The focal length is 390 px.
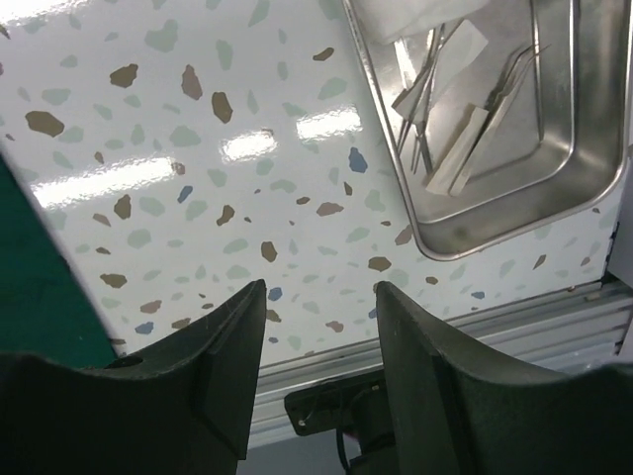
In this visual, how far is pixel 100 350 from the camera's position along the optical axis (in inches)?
13.68

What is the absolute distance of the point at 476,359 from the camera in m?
0.075

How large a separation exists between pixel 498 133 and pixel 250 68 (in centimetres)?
18.8

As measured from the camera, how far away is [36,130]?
9.75 inches

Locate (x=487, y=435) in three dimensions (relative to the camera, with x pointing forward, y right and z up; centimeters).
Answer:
(5.6, 2.4, -2.8)

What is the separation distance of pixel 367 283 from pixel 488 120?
0.549ft

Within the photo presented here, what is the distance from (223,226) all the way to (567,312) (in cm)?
37.6

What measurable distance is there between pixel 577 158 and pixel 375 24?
0.201 metres

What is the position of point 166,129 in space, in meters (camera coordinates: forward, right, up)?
(0.260, -0.106, 0.077)

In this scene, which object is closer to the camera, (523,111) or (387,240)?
(523,111)

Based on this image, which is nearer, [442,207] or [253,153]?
[253,153]

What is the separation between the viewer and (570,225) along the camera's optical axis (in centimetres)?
35.6

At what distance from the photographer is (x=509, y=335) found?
1.394 feet

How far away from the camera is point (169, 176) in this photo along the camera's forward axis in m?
0.278

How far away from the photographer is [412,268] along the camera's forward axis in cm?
35.6

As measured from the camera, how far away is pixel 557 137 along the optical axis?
305 millimetres

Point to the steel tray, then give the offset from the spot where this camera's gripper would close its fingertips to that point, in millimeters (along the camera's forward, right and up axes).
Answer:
(475, 237), offset (153, 119, 22)

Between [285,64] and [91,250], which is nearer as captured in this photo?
[285,64]
